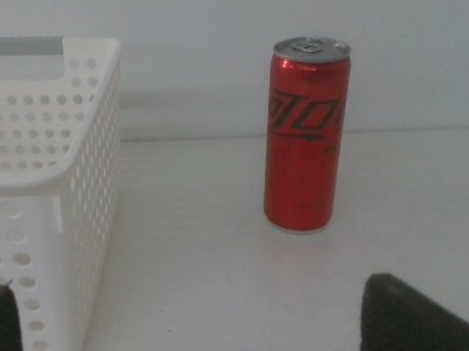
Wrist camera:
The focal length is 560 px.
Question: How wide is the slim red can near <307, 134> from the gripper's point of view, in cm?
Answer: 5.4 cm

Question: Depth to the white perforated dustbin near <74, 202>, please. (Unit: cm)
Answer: 30.8 cm

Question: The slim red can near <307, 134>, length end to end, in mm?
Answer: 153 mm

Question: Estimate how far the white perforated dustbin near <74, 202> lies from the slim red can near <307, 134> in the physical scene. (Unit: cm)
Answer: 18.7 cm

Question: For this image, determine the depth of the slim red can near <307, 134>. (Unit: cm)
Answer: 40.8 cm

